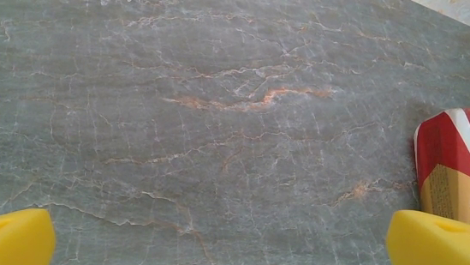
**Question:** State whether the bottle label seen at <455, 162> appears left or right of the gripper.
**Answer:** right

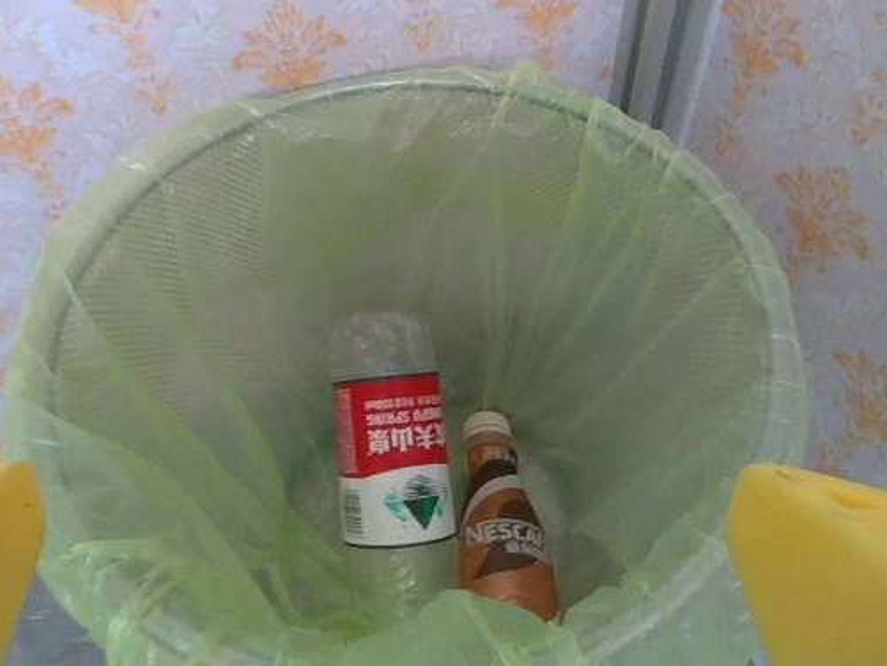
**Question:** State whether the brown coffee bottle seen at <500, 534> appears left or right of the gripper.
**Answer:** right

